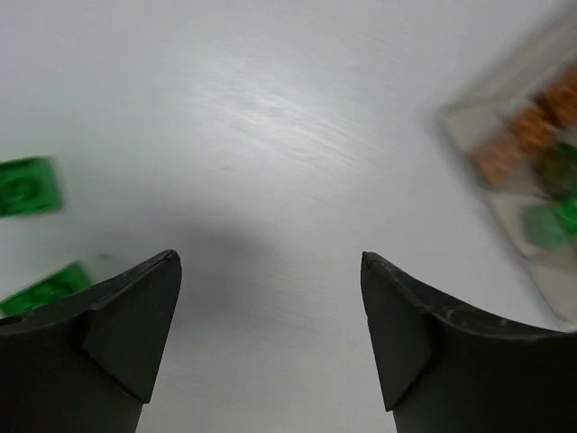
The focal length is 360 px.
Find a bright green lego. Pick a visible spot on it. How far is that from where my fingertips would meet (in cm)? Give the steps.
Where the fingertips would meet: at (269, 259), depth ≈ 14.9 cm
Bright green lego: at (29, 189), depth ≈ 20.8 cm
Forward = object depth − fingertip depth = 20.8 − 14.9 = 5.9 cm
Right of the fingertips ≈ -14.5 cm
Down from the fingertips ≈ -3.5 cm
Straight-line distance = √(forward² + right² + down²) = √(5.9² + (-14.5)² + (-3.5)²) = 16.0 cm
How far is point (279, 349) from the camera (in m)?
0.274
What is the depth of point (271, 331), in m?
0.271
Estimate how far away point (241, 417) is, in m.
0.277
